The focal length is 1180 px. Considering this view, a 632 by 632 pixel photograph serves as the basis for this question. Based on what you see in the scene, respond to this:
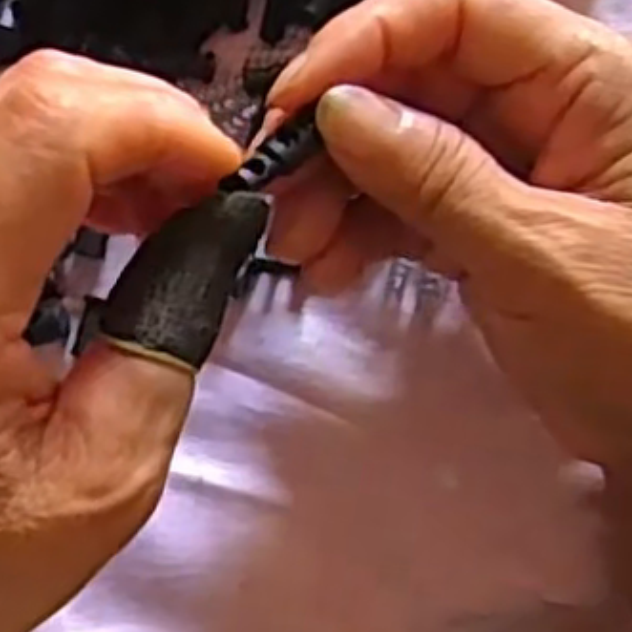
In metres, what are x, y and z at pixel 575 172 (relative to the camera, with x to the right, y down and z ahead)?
(0.055, -0.030, 0.246)

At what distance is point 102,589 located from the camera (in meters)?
0.309

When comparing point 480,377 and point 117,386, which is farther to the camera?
point 480,377

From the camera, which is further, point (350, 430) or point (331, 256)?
point (350, 430)

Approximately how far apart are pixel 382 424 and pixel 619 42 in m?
0.117

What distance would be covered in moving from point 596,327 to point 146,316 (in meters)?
0.088

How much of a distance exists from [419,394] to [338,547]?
4.4 cm

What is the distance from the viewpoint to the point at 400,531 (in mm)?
308

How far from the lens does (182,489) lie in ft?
1.016

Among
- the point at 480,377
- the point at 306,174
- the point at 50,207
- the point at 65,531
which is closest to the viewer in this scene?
the point at 50,207

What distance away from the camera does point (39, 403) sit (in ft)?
0.738

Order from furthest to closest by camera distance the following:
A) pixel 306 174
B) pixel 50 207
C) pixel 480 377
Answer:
pixel 480 377 → pixel 306 174 → pixel 50 207

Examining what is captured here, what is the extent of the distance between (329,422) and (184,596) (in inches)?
2.22

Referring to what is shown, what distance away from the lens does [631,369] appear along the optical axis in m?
0.239

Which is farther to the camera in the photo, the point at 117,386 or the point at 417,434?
the point at 417,434

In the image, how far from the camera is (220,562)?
30.8cm

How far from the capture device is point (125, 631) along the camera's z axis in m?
0.308

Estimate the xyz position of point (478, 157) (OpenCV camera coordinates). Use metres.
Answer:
(0.034, -0.033, 0.243)

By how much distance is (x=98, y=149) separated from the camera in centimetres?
20.4

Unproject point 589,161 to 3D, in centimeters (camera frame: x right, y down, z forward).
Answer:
(5.7, -3.2, 24.4)

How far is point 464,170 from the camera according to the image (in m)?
0.240

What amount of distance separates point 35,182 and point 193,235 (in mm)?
41

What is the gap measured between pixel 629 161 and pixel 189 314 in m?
0.095
